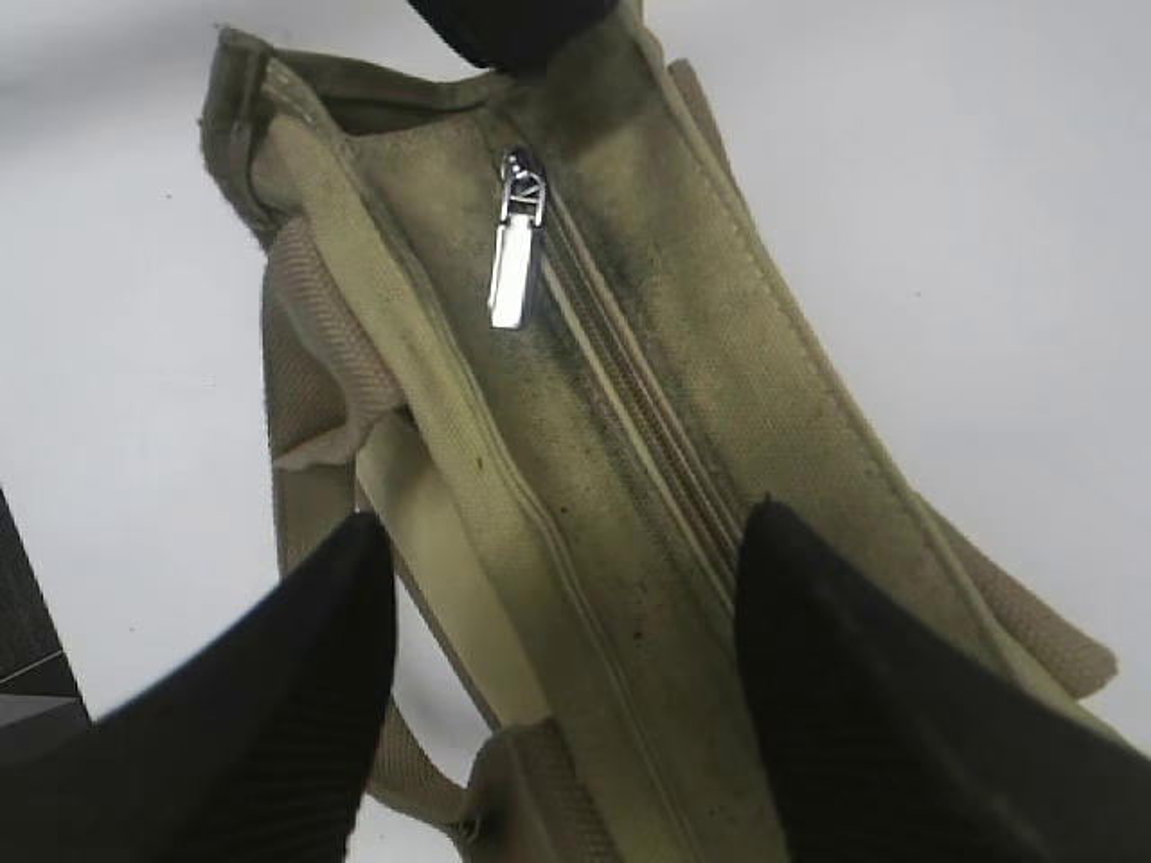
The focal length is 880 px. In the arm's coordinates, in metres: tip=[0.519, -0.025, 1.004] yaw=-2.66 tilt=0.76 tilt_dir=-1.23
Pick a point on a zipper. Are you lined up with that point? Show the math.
Zipper: at (628, 396)
Where the gripper would land, going straight down: (527, 617)
Error right in the picture ≈ 0.020 m
Error up in the picture ≈ 0.044 m
Picture right, in the arm's axes = (cos(yaw), sin(yaw)) = (cos(-2.66), sin(-2.66)) = (-0.886, -0.463)
Picture up, in the arm's axes = (-sin(yaw), cos(yaw)) = (0.463, -0.886)
Move = error right × picture right + error up × picture up = 0.020 × (-0.886, -0.463) + 0.044 × (0.463, -0.886) = (0.003, -0.048) m
Goal = tip + move = (0.519, -0.025) + (0.003, -0.048) = (0.522, -0.073) m
Distance to move = √(0.003² + (-0.048)²) = 0.048 m
Lined up (within 0.02 m)? 0.048 ≥ 0.02, so no
